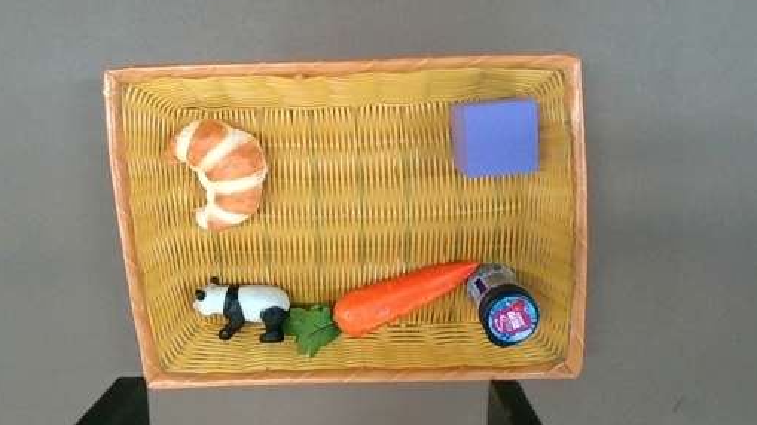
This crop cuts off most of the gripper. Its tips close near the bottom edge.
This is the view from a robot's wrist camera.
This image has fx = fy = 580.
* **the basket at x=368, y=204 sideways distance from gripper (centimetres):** 2.3 to the right
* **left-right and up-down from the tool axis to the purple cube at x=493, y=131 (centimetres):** 12.4 to the right and 8.8 up
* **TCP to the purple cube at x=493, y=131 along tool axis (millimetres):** 320
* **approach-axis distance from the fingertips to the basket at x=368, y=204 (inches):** 15.4
